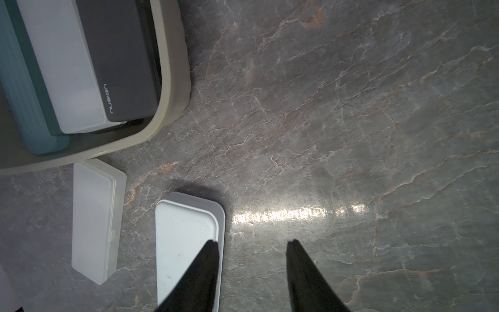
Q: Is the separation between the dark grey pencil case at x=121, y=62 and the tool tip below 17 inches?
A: Yes
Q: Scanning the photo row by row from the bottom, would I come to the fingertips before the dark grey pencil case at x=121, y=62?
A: Yes
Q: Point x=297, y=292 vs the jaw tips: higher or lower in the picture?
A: Lower
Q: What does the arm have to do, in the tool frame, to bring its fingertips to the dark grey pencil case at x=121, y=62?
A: Left: 4.8 inches; up: 3.3 inches; forward: 4.6 inches
